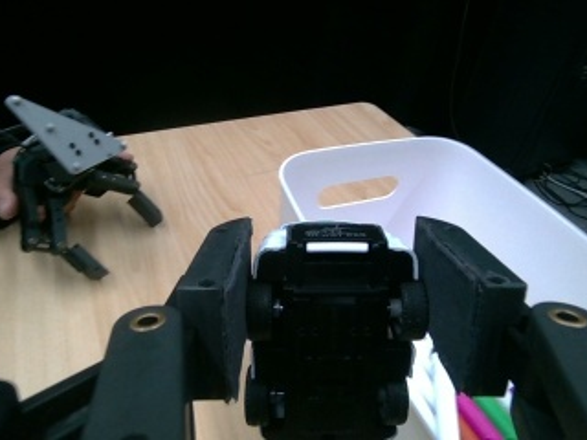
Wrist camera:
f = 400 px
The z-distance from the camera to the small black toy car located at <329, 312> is 91 millimeters.
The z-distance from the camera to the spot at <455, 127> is 1582 millimeters.
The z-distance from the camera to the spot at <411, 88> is 1485 millimeters.
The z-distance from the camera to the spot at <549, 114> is 1460 millimeters.
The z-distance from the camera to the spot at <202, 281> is 73 millimeters.
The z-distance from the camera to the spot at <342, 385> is 95 millimeters.
